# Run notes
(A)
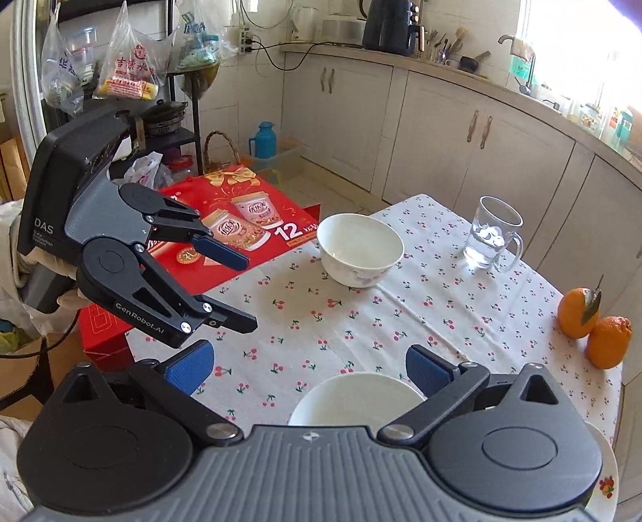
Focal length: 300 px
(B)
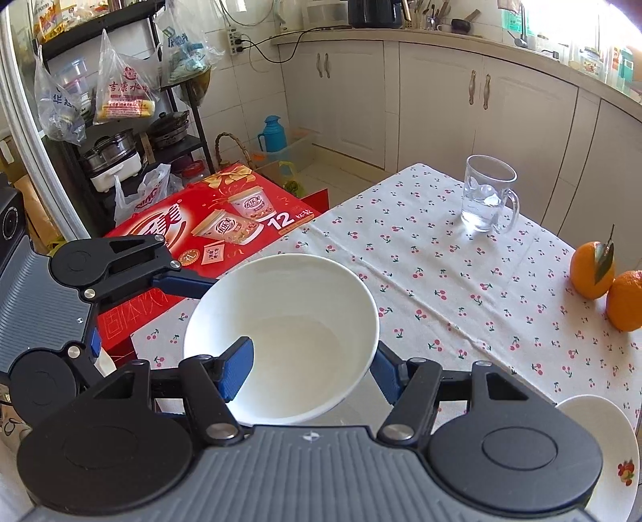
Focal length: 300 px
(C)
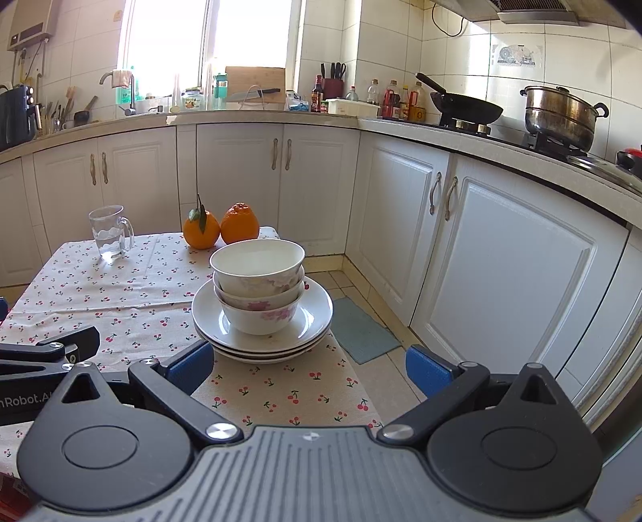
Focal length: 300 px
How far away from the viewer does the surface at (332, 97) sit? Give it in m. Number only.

1.505

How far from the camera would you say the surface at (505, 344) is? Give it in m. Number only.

0.677

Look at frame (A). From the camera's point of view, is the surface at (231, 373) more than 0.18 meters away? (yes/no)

yes

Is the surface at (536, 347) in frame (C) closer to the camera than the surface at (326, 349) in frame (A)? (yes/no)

no

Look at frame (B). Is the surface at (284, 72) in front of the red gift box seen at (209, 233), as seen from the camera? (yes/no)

no

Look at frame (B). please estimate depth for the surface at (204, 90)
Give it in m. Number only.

1.039

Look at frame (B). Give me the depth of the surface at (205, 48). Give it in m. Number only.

0.833

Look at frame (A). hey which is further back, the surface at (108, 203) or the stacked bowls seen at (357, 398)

stacked bowls seen at (357, 398)

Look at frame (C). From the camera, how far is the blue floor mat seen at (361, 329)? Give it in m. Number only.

1.245

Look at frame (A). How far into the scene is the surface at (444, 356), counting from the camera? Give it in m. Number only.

0.310

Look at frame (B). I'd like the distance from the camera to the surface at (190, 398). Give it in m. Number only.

0.069

